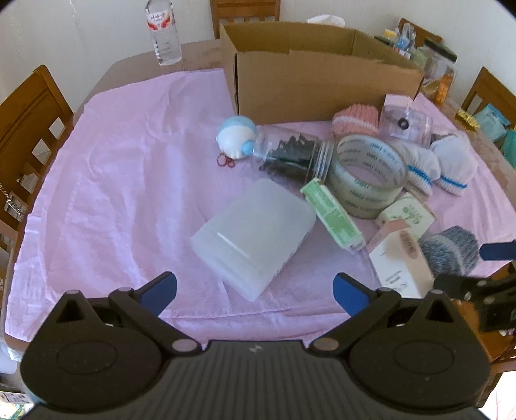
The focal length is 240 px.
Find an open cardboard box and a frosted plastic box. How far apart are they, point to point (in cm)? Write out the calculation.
Open cardboard box: at (322, 80), depth ≈ 25.9 cm
Frosted plastic box: at (254, 235), depth ≈ 18.0 cm
Gap in the image plane ≈ 20.4 cm
Depth gap = 25.9 − 18.0 = 7.9 cm
Total distance = √(gap in the image plane² + depth gap²) = √(20.4² + 7.9²) = 21.9 cm
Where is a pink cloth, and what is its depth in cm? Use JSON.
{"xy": [128, 168], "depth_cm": 26.4}
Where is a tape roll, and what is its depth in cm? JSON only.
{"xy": [368, 174], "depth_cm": 26.4}
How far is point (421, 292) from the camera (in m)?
0.143
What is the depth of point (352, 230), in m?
0.172
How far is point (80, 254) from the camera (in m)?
0.199
